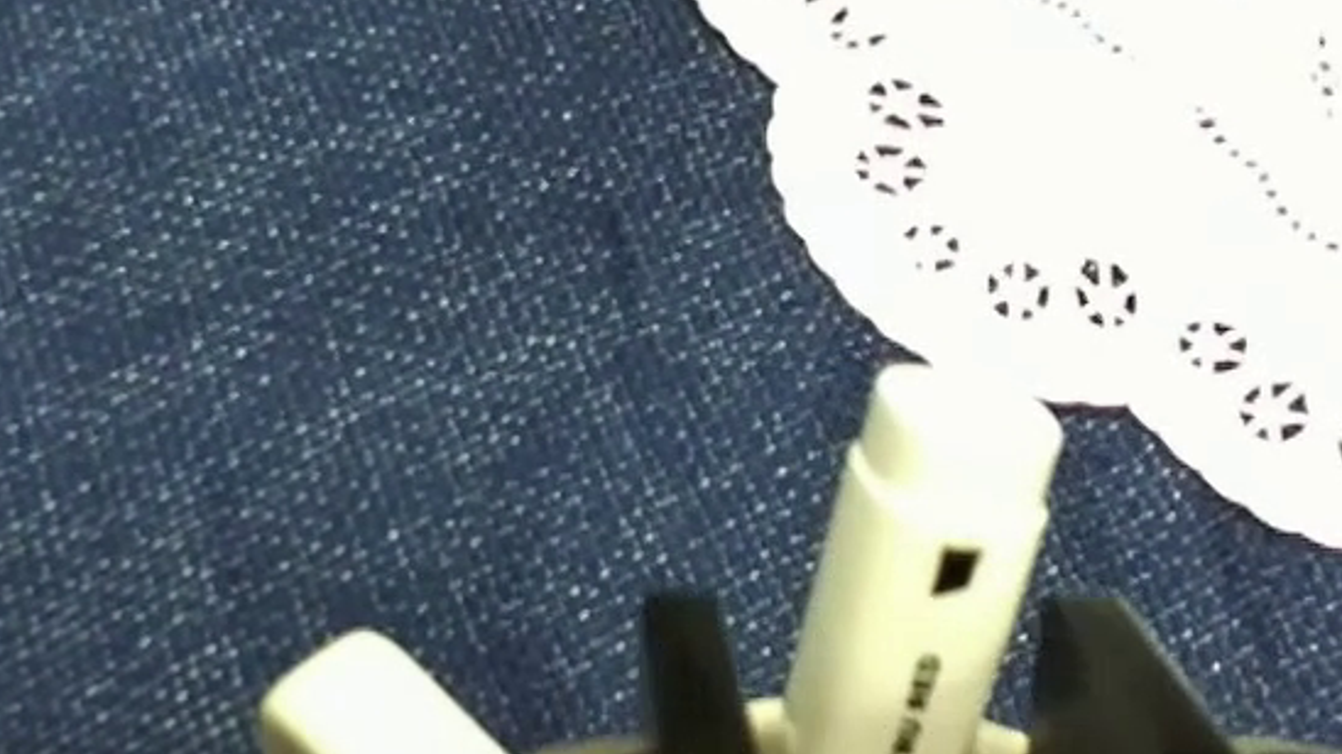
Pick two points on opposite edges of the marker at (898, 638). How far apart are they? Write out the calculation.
Physical size ~ 1.8 cm
Endpoints: (803, 613), (997, 666)
Size in pixels = sqrt((997 - 803)**2 + (666 - 613)**2) = 201 px
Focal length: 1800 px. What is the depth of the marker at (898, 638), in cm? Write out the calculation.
Distance = focal length * physical size / size in pixels = 1800 * 1.8 / 201 = 16.1 cm
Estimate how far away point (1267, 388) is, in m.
0.323
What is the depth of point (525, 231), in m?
0.325
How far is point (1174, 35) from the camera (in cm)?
36.4
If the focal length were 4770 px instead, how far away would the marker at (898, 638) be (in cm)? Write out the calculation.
Distance = focal length * physical size / size in pixels = 4770 * 1.8 / 201 = 42.7 cm
